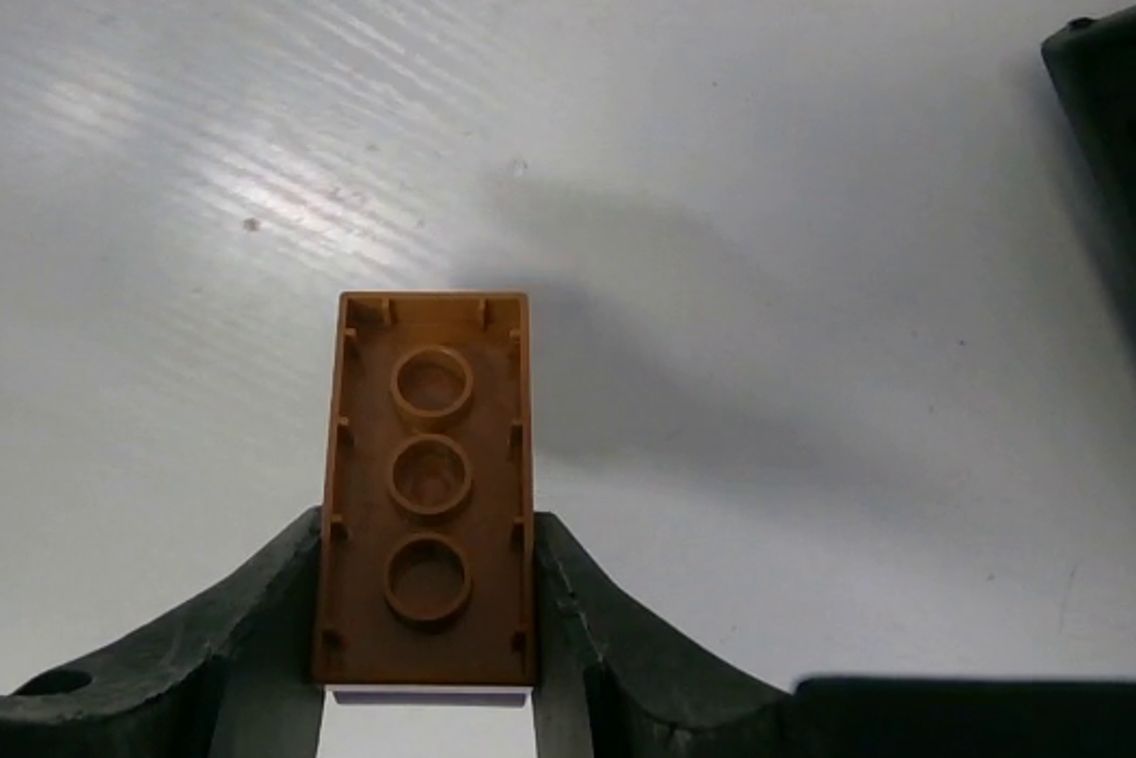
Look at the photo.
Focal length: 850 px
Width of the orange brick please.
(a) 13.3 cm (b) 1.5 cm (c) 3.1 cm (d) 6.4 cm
(c)
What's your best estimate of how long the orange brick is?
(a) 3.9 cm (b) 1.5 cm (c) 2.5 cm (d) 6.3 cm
(d)
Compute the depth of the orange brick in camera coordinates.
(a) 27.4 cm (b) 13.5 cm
(b)
